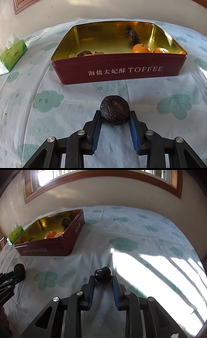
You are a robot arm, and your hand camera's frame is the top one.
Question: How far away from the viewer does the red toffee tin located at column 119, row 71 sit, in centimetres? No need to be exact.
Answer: approximately 15 centimetres

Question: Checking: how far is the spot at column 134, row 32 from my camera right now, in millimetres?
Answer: approximately 234 millimetres

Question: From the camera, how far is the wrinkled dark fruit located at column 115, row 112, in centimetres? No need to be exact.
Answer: approximately 10 centimetres

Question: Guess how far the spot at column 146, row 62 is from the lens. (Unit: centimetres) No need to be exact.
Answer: approximately 14 centimetres

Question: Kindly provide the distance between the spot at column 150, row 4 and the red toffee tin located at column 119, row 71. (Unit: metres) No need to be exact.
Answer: approximately 0.59 metres

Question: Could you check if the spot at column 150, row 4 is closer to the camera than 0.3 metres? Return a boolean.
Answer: false

